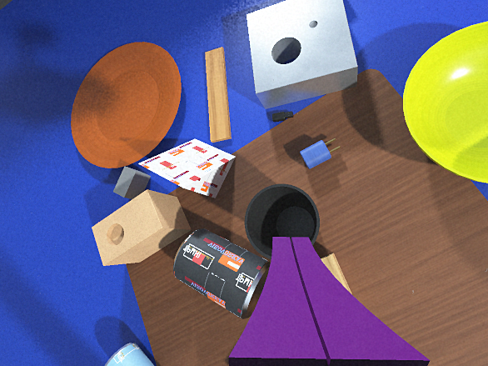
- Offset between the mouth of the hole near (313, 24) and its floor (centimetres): 0.5
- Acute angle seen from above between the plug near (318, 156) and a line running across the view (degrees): 24
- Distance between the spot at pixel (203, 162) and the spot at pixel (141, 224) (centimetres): 12.0
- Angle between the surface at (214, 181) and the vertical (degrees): 0
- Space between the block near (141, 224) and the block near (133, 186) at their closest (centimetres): 3.3
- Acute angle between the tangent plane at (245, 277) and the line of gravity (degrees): 66
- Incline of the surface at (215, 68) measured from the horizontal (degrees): 0
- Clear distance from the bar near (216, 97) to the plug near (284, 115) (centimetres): 7.1
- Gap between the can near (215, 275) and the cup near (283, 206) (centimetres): 2.0
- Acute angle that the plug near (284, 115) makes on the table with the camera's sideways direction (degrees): 2
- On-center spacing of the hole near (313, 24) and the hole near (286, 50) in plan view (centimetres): 5.0
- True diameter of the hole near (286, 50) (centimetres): 4.2
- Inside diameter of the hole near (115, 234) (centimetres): 3.0
